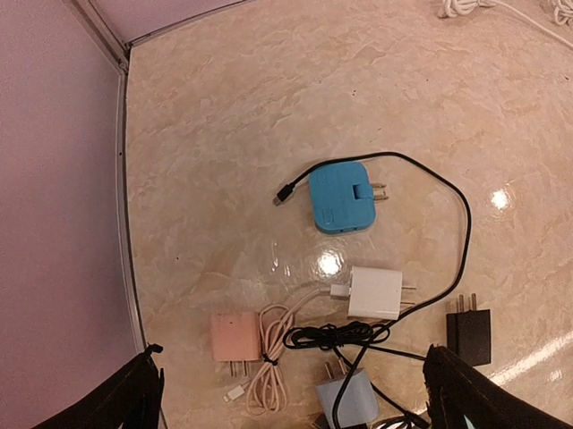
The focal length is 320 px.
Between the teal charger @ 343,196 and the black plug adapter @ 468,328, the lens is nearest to the black plug adapter.
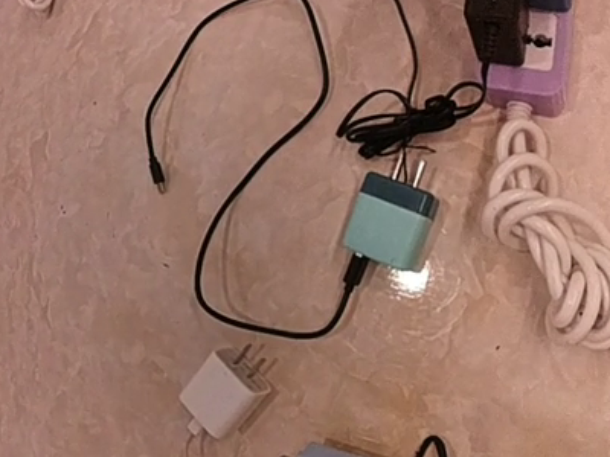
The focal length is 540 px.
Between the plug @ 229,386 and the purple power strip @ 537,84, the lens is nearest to the purple power strip.
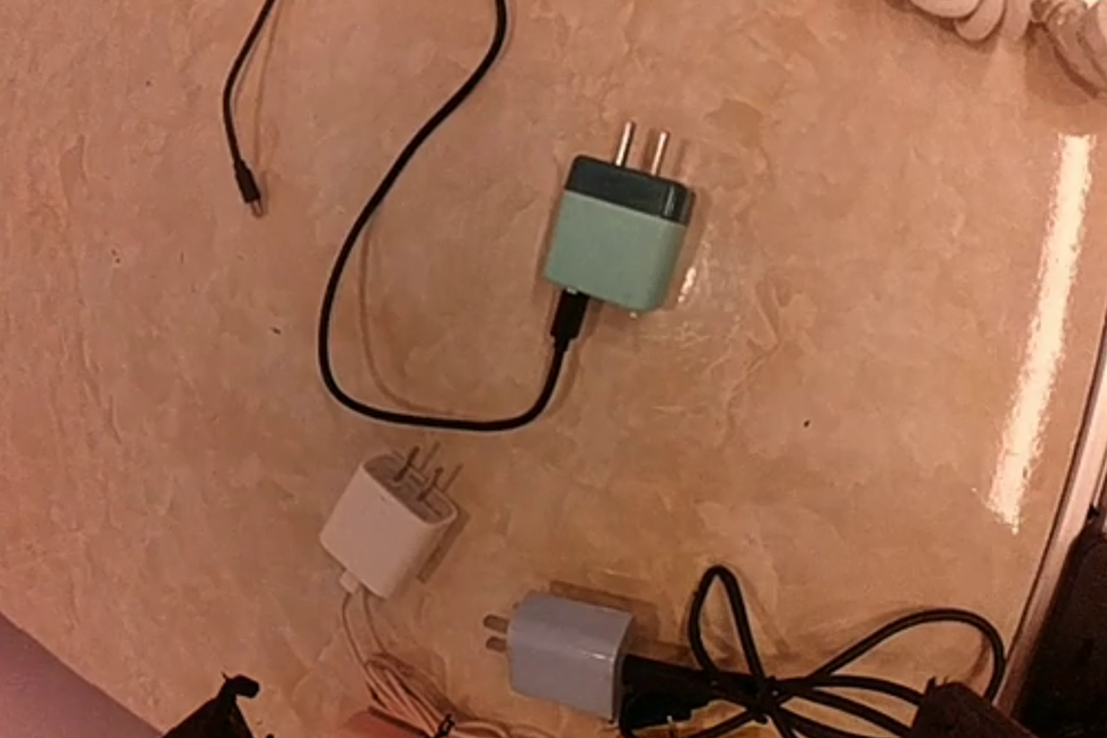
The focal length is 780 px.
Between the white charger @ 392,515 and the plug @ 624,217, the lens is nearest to the plug.
